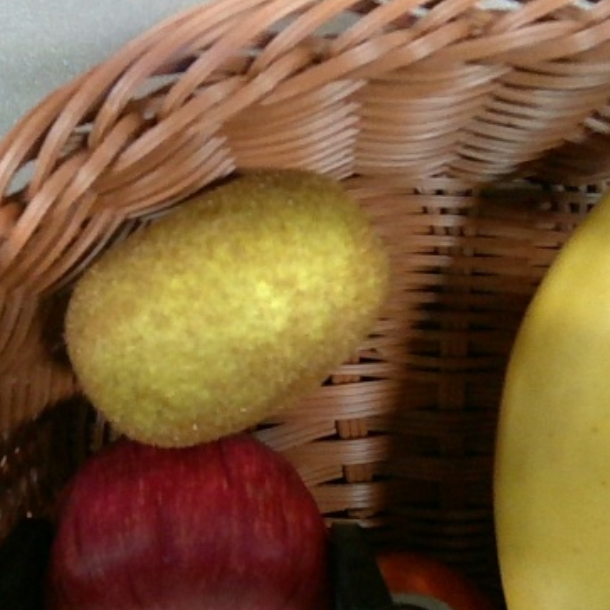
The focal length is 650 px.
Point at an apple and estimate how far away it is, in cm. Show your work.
Pixel: (189, 572)
Endpoints: (47, 583), (328, 576)
Size in the image = sqrt((328 - 47)^2 + (583 - 576)^2) = 281 px
Actual size ≈ 5.9 cm
Distance from the camera = focal length * actual size / size in the image = 650 * 5.9 / 281 = 13.6 cm
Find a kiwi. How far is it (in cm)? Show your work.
Pixel: (227, 308)
Endpoints: (88, 397), (368, 221)
Size in the image = sqrt((368 - 88)^2 + (397 - 221)^2) = 331 px
Actual size ≈ 6.3 cm
Distance from the camera = focal length * actual size / size in the image = 650 * 6.3 / 331 = 12.4 cm
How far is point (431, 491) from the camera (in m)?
0.20
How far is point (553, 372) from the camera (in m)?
0.14
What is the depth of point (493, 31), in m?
0.11
